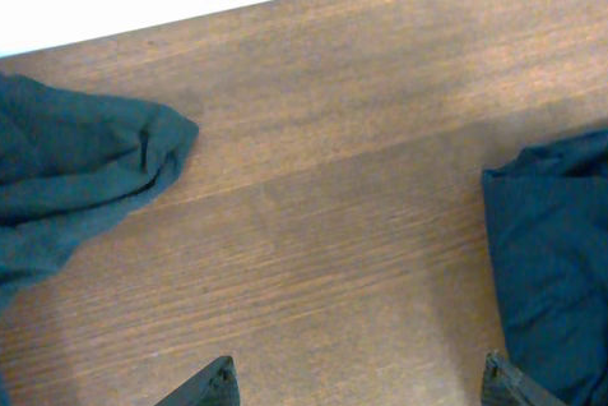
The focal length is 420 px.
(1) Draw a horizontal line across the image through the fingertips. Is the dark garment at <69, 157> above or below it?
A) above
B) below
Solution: A) above
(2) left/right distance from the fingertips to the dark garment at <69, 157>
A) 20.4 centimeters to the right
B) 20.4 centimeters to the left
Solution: B) 20.4 centimeters to the left
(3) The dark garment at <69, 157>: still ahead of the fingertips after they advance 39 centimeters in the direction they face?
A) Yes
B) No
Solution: B) No
